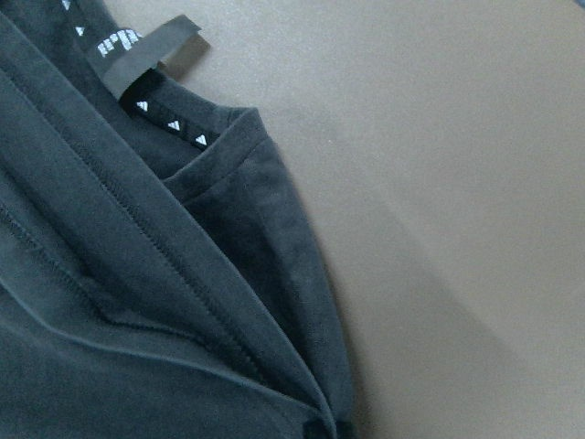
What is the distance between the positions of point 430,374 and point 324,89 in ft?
0.47

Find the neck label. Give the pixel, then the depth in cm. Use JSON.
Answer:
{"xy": [146, 51], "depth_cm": 22.1}

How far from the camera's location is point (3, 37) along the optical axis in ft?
0.76

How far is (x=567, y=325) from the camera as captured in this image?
184mm

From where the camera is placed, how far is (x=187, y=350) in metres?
0.19

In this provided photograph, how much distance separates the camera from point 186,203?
0.22 meters

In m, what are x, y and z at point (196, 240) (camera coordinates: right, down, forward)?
(-0.045, 0.010, 0.196)

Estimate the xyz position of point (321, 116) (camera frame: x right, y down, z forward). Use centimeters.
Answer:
(1.4, -5.0, 21.0)

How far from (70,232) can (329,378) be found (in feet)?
0.47

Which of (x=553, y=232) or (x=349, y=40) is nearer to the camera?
(x=553, y=232)

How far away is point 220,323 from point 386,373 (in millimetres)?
79

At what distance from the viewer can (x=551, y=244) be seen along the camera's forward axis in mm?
188

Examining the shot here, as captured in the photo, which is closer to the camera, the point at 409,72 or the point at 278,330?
the point at 278,330

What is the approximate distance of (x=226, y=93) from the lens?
21.8 centimetres

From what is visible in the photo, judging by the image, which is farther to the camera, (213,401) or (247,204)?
(247,204)

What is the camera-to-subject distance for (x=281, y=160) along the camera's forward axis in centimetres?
21.0

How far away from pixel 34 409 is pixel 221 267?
0.11 metres

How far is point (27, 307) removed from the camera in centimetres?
19.6
